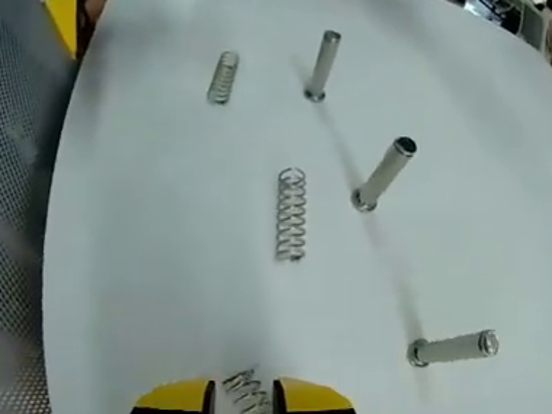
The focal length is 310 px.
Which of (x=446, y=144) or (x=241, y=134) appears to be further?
(x=446, y=144)

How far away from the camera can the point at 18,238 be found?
0.141 metres

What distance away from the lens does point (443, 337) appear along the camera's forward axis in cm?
15.2

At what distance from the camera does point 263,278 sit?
15.3 centimetres

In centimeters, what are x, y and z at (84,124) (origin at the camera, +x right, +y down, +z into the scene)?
(-13.4, -6.5, 18.7)

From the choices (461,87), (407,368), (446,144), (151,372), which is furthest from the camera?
(461,87)

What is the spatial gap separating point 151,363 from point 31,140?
0.186 metres

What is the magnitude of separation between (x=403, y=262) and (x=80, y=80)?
28.2 cm

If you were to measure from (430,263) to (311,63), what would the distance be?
0.191 metres

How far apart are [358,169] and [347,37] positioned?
192 millimetres

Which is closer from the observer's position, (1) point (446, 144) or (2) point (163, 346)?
(2) point (163, 346)

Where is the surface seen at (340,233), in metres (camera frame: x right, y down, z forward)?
(0.037, 0.014, 0.173)

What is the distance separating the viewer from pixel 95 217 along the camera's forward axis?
0.505 feet

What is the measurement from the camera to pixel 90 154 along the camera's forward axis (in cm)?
17.5

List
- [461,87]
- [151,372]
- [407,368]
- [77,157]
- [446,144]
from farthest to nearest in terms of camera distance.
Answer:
[461,87], [446,144], [77,157], [407,368], [151,372]

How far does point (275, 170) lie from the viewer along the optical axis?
0.615 ft

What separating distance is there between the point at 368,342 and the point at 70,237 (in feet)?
0.568

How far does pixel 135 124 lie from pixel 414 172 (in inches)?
7.81

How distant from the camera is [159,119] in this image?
196 millimetres

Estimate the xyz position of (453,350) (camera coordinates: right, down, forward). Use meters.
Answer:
(0.086, 0.062, 0.115)

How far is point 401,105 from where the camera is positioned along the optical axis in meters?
0.248

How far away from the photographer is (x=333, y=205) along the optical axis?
181 mm

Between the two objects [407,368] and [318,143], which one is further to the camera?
[318,143]
